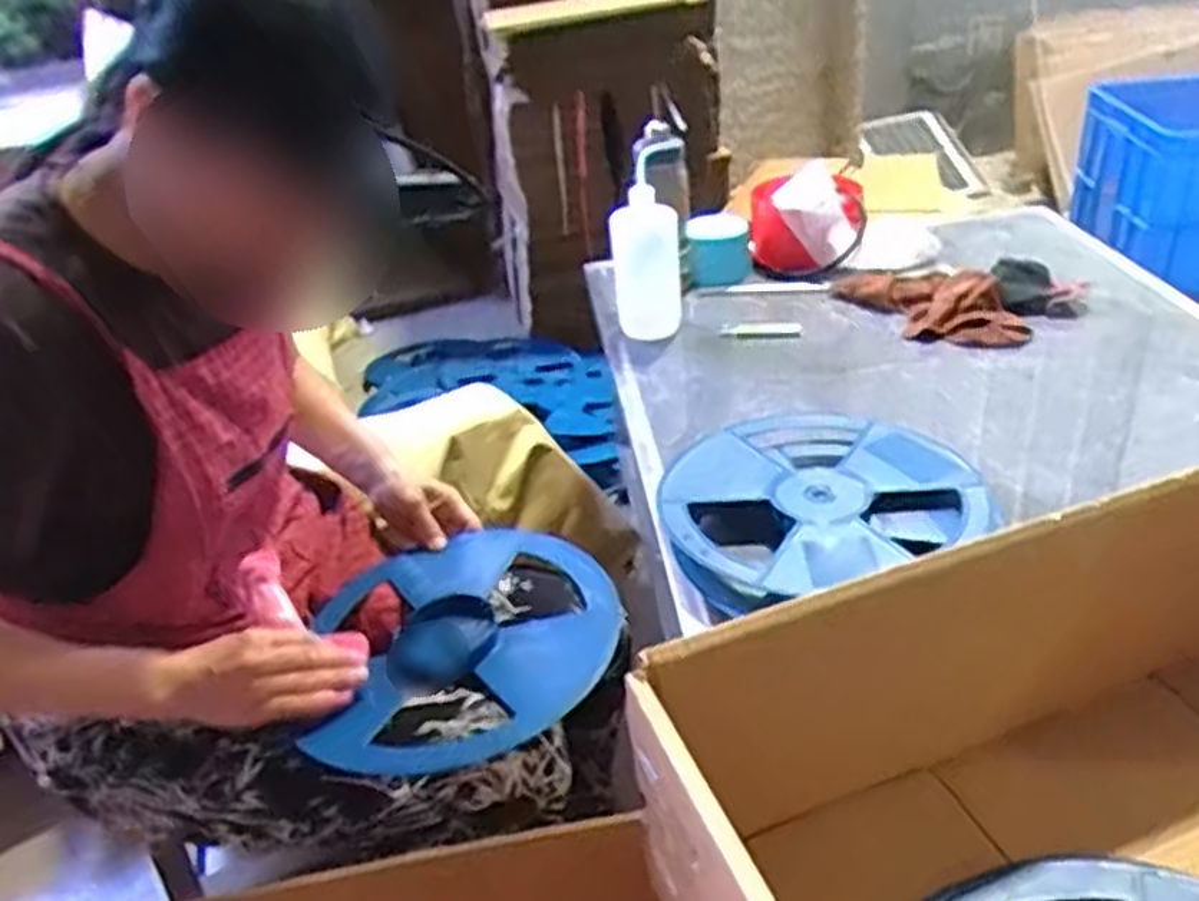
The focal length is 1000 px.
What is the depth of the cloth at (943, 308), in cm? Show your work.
Endpoints: (831, 285), (1032, 334)
Physical size ≈ 29.1 cm
Size in pixels = sqrt((1032 - 831)^2 + (334 - 285)^2) = 207 px
Distance = focal length * physical size / size in pixels = 1000 * 29.1 / 207 = 140.6 cm
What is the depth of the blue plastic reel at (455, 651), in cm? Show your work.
Endpoints: (297, 736), (623, 630)
Physical size ≈ 32.6 cm
Size in pixels = sqrt((623 - 297)^2 + (736 - 630)^2) = 343 px
Distance = focal length * physical size / size in pixels = 1000 * 32.6 / 343 = 95.0 cm
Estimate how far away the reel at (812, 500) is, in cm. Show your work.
Endpoints: (676, 558), (969, 463)
Physical size ≈ 31.6 cm
Size in pixels = sqrt((969 - 676)^2 + (558 - 463)^2) = 308 px
Distance = focal length * physical size / size in pixels = 1000 * 31.6 / 308 = 102.6 cm
